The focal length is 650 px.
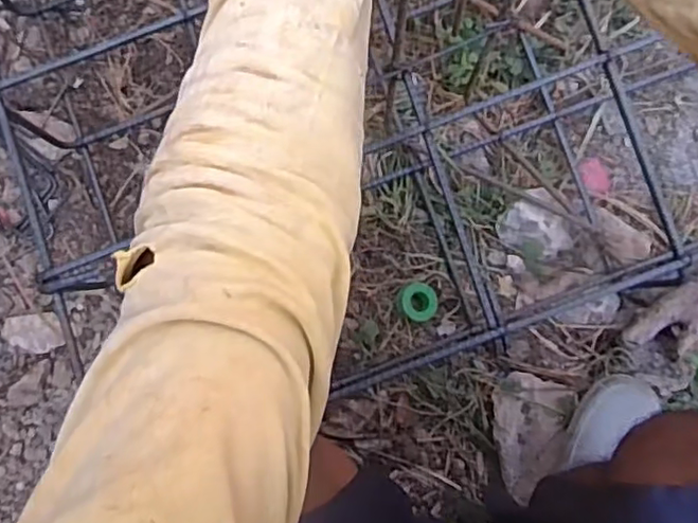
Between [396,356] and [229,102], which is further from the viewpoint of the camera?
[396,356]

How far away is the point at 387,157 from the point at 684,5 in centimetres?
55.4

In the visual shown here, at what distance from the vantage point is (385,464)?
0.733 meters

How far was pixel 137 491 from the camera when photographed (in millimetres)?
209

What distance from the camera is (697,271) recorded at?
74.6 cm

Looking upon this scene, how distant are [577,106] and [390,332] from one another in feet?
1.176

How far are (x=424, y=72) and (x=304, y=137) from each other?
0.564 meters

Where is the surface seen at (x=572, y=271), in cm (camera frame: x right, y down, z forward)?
(26.4, 1.2, 77.8)

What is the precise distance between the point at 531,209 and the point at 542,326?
5.42 inches

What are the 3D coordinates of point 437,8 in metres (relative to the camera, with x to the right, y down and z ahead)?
(0.110, -0.313, 0.819)

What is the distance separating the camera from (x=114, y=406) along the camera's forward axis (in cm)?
23.3

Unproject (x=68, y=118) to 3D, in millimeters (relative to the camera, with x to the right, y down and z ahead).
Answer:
(-352, -180, 812)

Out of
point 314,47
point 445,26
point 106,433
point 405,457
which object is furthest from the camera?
point 445,26

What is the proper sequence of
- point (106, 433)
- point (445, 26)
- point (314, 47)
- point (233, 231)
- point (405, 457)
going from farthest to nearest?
point (445, 26), point (405, 457), point (314, 47), point (233, 231), point (106, 433)

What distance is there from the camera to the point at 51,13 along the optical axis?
85.2 centimetres

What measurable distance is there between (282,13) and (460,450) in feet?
1.849

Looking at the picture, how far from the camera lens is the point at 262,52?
0.289 meters

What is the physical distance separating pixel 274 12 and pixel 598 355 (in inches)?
23.40

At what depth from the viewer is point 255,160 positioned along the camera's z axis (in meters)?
0.276

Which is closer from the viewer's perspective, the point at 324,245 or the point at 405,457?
the point at 324,245

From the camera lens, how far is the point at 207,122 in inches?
10.90

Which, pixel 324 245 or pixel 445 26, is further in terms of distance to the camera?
pixel 445 26

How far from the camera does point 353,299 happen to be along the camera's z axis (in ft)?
2.564
